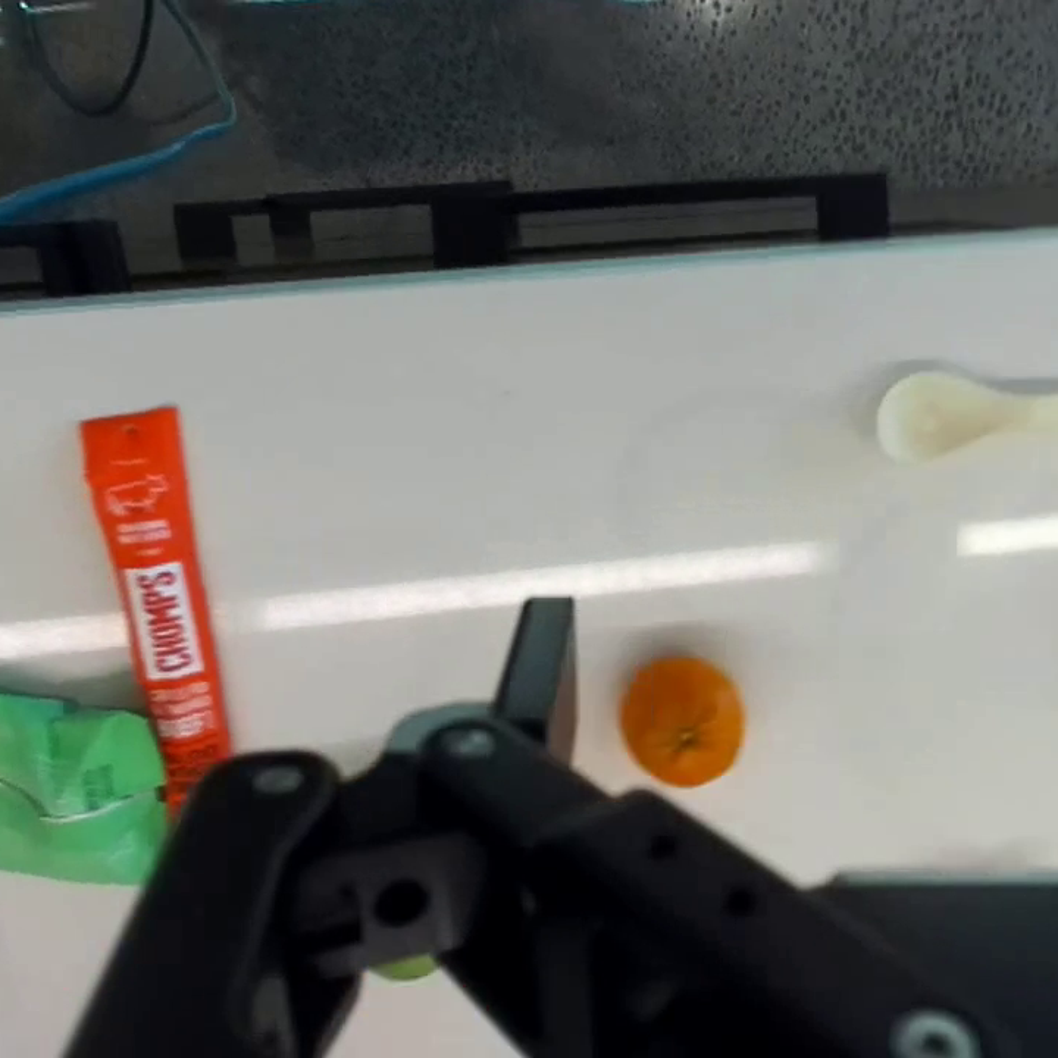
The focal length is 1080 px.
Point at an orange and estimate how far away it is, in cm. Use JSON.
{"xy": [682, 719], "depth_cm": 43.9}
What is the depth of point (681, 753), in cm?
44.1
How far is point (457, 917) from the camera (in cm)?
11.6
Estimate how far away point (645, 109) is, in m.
1.21
